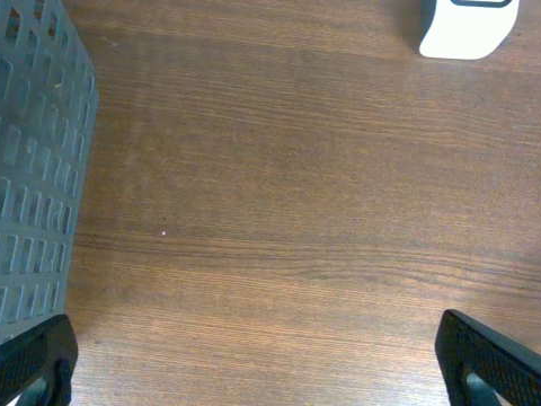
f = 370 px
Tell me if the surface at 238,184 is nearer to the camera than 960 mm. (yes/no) Yes
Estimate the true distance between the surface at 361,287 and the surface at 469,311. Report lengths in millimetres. About 122 mm.
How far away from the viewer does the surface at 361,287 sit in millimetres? Maybe 404 mm.
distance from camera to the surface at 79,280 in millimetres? It's 388 mm away.
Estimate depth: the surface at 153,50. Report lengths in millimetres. Close to 445 mm.
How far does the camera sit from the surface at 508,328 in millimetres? Close to 404 mm.
